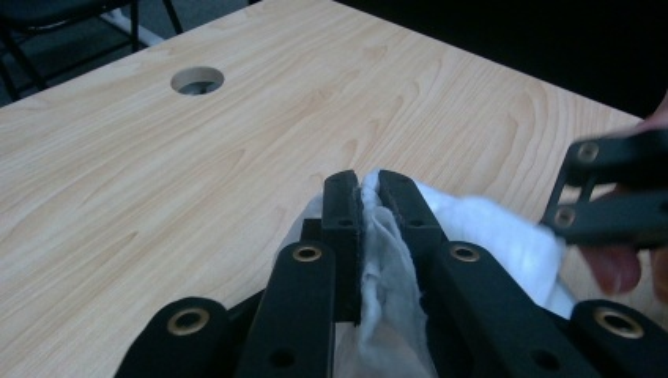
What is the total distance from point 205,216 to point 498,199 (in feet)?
0.707

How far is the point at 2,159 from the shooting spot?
24.9 cm

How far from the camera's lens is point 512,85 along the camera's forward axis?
369 millimetres

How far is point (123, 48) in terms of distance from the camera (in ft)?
4.445

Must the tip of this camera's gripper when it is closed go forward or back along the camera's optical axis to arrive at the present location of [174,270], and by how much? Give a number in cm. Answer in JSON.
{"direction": "forward", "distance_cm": 9.2}

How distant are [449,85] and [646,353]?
0.343 metres

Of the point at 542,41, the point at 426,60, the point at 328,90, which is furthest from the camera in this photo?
the point at 542,41

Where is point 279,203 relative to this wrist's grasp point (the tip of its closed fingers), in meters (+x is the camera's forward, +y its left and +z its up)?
(0.129, 0.048, -0.003)

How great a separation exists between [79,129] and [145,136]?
0.054m

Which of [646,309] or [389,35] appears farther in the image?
[389,35]

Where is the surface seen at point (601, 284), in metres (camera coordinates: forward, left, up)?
(0.113, -0.089, -0.032)

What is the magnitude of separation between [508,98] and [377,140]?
0.163 meters

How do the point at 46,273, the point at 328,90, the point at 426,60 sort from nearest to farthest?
the point at 46,273
the point at 328,90
the point at 426,60

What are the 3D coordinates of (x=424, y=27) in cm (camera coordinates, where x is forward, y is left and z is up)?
(49.9, -13.3, 23.8)

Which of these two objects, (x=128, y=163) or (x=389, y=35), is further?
(x=389, y=35)

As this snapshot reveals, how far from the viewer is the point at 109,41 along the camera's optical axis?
138.9 cm

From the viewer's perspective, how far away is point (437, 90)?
0.351m

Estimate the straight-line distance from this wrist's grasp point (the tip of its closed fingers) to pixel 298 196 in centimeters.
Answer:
14.0

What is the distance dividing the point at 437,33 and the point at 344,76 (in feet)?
0.750

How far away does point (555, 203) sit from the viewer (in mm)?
102

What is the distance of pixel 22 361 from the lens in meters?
0.169

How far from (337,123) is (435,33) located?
29.5cm

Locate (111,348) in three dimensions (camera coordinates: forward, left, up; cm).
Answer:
(17.5, 11.5, -8.2)

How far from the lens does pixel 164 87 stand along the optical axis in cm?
32.0

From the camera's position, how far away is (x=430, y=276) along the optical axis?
0.076m

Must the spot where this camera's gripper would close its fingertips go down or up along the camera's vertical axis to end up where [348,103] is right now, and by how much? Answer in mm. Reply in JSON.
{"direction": "up", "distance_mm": 90}
